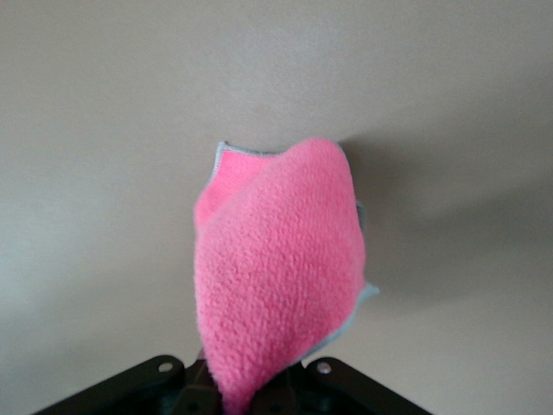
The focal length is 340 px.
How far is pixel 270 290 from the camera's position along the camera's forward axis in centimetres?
11.5

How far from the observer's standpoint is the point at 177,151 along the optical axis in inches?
12.26

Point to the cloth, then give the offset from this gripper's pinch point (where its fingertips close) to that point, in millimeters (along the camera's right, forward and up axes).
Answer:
[282, 267], offset (12, -43, 39)

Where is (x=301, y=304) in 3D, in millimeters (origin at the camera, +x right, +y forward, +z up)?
(8, 114, -33)

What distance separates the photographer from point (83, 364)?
43.2 cm

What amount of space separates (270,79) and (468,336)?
0.28m

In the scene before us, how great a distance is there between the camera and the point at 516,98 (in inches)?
9.19

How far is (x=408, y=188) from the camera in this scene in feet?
0.88

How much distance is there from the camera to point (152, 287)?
14.39 inches

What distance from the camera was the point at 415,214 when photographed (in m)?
0.27

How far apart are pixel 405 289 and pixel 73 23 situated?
0.38 m

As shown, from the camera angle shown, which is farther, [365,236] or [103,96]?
[103,96]

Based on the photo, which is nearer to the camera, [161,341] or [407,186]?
[407,186]

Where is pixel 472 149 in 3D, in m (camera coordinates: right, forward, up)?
(0.145, 0.249, 0.045)

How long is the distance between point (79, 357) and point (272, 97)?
1.354ft

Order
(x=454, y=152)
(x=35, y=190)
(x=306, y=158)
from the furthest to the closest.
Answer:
1. (x=35, y=190)
2. (x=454, y=152)
3. (x=306, y=158)

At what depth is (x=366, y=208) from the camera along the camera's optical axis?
28.2 centimetres

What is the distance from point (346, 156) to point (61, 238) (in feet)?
1.08
